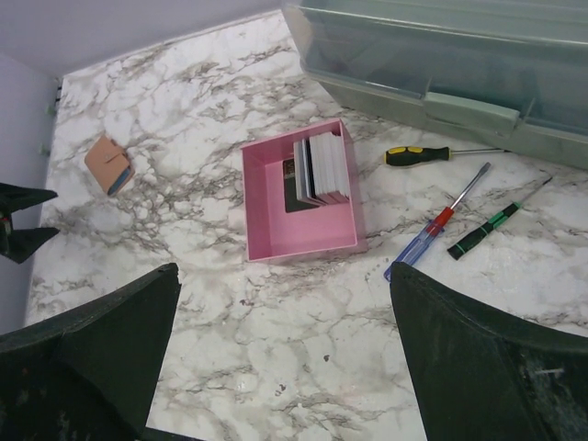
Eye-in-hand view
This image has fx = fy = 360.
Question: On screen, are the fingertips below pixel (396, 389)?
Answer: No.

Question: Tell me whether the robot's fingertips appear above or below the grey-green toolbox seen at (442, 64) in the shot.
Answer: Below.

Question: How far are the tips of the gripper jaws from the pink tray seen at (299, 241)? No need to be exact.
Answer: Roughly 39 centimeters.

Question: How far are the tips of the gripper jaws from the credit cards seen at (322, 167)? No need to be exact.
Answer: Roughly 35 centimeters.

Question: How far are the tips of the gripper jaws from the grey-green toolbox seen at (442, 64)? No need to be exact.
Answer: Roughly 28 centimeters.

